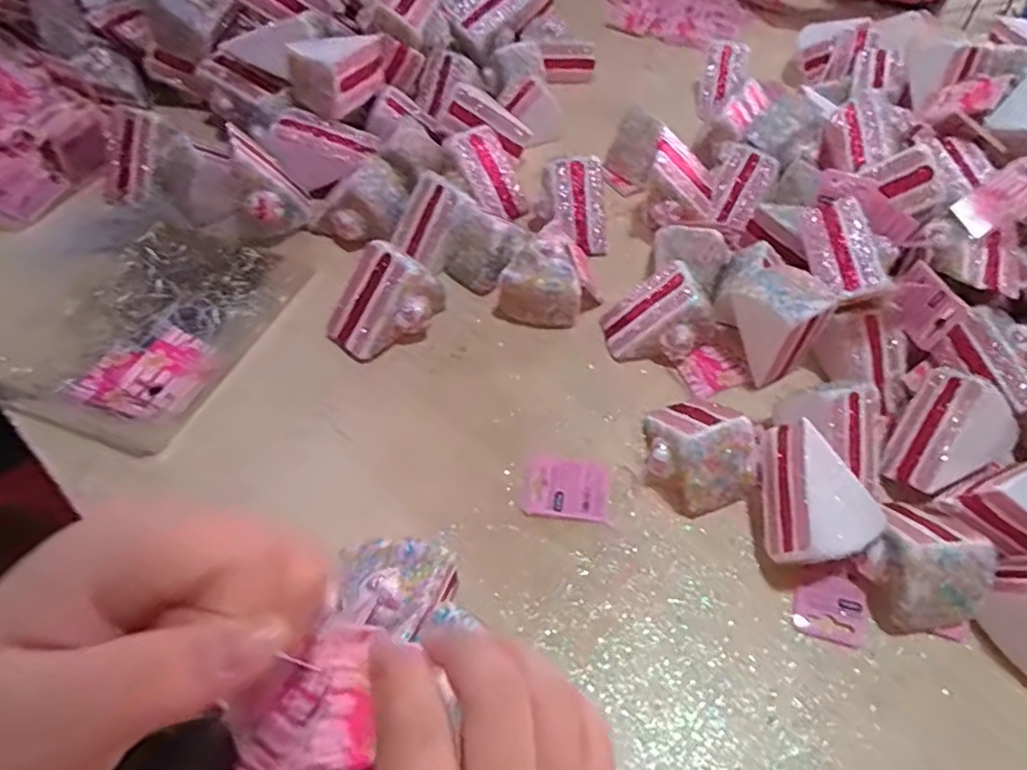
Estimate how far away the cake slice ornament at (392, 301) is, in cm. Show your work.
Edge pixels: (418, 262), (345, 352)
True size ≈ 9.1 cm
Size in the image = sqrt((418 - 345)^2 + (352 - 262)^2) = 116 px
Focal length ≈ 620 px
Depth = focal length * true size / size in the image = 620 * 9.1 / 116 = 48.6 cm
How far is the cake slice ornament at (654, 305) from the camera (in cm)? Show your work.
Edge pixels: (607, 350), (697, 283)
True size ≈ 9.2 cm
Size in the image = sqrt((697 - 607)^2 + (350 - 283)^2) = 112 px
Depth = focal length * true size / size in the image = 620 * 9.2 / 112 = 50.9 cm
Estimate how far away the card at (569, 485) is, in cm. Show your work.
Edge pixels: (521, 491), (608, 490)
True size ≈ 6.1 cm
Size in the image = sqrt((608 - 521)^2 + (491 - 490)^2) = 87 px
Depth = focal length * true size / size in the image = 620 * 6.1 / 87 = 43.5 cm
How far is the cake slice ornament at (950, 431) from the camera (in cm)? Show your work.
Edge pixels: (979, 377), (920, 494)
True size ≈ 9.5 cm
Size in the image = sqrt((979 - 920)^2 + (494 - 377)^2) = 131 px
Depth = focal length * true size / size in the image = 620 * 9.5 / 131 = 45.0 cm
